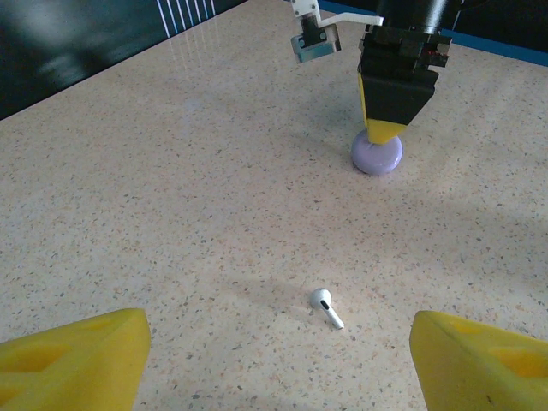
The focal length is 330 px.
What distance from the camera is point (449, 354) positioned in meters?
0.071

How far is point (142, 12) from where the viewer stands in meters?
0.522

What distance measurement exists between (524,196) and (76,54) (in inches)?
23.10

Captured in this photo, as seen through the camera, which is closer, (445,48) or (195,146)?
(445,48)

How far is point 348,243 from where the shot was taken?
29.0 cm

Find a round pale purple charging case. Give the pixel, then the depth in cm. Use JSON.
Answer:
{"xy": [377, 154], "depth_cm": 32.9}

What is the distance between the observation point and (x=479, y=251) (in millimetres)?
277

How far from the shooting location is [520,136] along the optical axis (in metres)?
0.366

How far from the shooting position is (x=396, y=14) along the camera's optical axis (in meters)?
0.264

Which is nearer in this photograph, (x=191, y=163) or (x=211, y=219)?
(x=211, y=219)

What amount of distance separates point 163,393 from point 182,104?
1.127 feet

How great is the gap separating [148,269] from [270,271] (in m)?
0.104

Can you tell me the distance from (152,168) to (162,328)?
0.597 ft

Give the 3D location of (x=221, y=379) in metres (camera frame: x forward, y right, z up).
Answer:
(0.226, -0.036, -0.119)

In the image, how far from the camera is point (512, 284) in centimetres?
25.7

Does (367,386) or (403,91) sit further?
(403,91)

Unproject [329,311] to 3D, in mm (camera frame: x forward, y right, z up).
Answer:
(240, 40, -77)

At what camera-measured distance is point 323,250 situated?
0.940 feet
